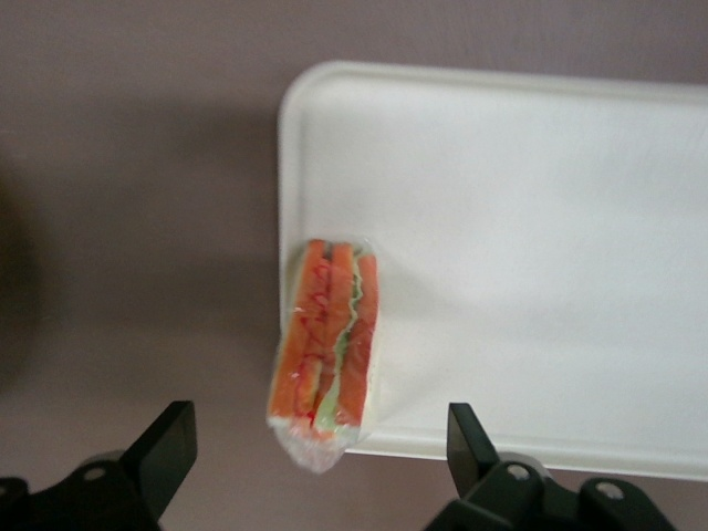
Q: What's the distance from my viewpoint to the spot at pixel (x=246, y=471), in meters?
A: 0.358
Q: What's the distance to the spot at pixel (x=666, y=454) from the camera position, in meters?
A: 0.328
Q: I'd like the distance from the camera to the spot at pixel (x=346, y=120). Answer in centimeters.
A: 24.6
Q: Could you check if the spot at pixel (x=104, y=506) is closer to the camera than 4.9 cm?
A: no
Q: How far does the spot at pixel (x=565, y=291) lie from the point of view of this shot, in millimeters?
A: 281
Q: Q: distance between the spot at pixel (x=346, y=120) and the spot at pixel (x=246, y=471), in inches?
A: 11.5
